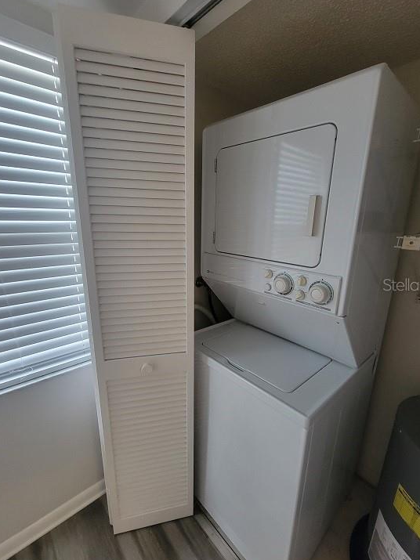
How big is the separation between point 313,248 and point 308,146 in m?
0.42

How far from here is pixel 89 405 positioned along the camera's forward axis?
171cm

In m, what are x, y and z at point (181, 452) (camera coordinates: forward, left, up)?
(1.59, 0.17, -1.02)

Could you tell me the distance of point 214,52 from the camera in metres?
1.45

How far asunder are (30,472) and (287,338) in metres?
1.66

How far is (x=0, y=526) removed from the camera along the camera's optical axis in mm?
1489

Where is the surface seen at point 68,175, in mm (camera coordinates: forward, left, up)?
(1431, 723, 537)

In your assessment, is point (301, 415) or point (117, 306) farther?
point (117, 306)

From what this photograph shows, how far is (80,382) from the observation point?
1.64m

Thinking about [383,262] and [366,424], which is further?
[366,424]

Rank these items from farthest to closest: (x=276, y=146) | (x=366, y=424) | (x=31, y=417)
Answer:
(x=366, y=424) > (x=31, y=417) > (x=276, y=146)

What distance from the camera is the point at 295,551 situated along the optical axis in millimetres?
1245

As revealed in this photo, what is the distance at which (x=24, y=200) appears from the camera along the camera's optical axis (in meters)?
1.34

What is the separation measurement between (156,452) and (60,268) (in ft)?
3.80

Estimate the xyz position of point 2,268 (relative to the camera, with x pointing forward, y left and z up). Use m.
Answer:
(1.32, 0.98, 0.05)

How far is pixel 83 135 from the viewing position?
3.61 ft

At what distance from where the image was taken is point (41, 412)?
60.5 inches

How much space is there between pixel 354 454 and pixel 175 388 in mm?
1274

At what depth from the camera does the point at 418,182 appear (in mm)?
1492

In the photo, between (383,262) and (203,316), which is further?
(203,316)

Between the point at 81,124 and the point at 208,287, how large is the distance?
3.72ft

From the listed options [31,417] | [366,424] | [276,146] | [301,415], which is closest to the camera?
[301,415]

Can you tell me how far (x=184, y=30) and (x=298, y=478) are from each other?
1874 mm
